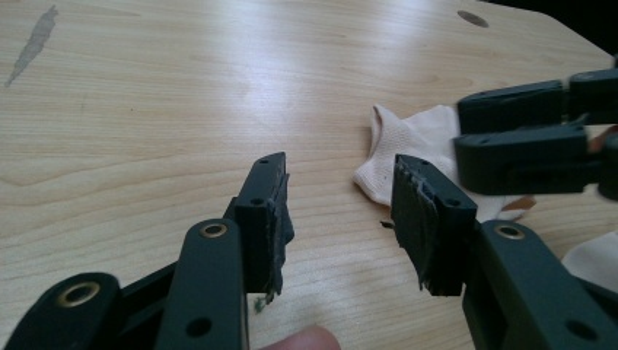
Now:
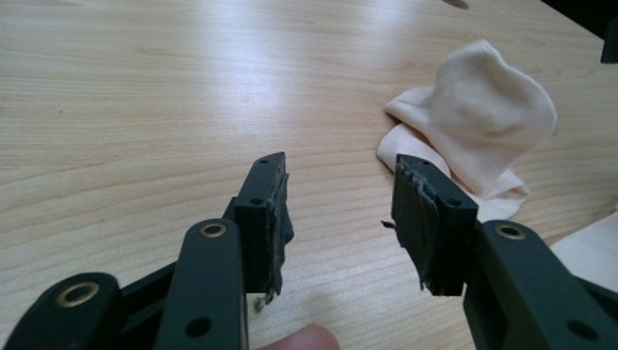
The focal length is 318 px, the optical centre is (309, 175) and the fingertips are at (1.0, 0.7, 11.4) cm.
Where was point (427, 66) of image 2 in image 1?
[451, 80]
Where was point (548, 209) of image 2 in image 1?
[564, 218]
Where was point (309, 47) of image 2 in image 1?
[340, 59]
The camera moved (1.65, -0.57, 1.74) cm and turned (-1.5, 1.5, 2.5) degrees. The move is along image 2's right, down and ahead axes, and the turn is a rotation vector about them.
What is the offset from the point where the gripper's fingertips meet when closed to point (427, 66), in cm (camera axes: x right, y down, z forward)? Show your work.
Match in image 1: (451, 80)
Lens distortion: small
Corrected for the turn = (451, 80) rotated by (1.5, -1.5, -2.5) degrees = (438, 66)
Shift in x = 438 - 427 = 11 px
Pixels from centre = 438 - 309 = 129 px
Depth = (focal length * move right - pixels from centre * move ahead) / shift = (318 * 1.65 - 129 * 1.74) / 11 = (524.7 - 224.46) / 11 = 300.24 / 11 = 27.3 cm
Right of the camera ≈ 10.3 cm
Down from the camera ≈ -9.5 cm
Offset = (right, down, depth) - fingertips = (10.3, -9.5, 27.3) - (1.0, 0.7, 11.4) = (9.3, -10.2, 15.9) cm
Between the fingers? no
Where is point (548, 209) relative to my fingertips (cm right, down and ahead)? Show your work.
Match in image 1: (564, 218)
Lens distortion: small
Corrected for the turn = (564, 218) rotated by (1.5, -1.5, -2.5) degrees = (551, 198)
Shift in y = 198 - 209 = -11 px
Pixels from centre = 198 - 175 = 23 px
Depth = (focal length * move down - pixels from centre * move ahead) / shift = (318 * (-0.57) - 23 * 1.74) / (-11) = (-181.26 - 40.02) / (-11) = -221.28 / (-11) = 20.1 cm
Right of the camera ≈ 15.3 cm
Down from the camera ≈ 2.2 cm
Offset = (right, down, depth) - fingertips = (15.3, 2.2, 20.1) - (1.0, 0.7, 11.4) = (14.3, 1.5, 8.7) cm
Between the fingers? no
